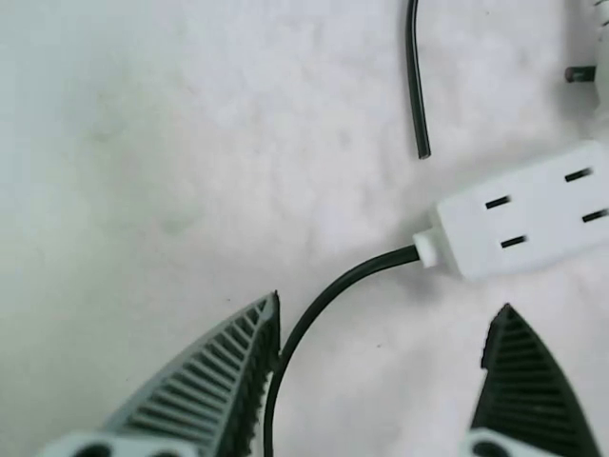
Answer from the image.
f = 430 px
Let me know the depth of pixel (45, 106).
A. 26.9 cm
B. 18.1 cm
B
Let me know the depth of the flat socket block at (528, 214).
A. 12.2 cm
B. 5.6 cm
A
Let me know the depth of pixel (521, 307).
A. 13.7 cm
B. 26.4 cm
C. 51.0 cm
A
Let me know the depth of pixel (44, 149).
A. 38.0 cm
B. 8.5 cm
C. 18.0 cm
C
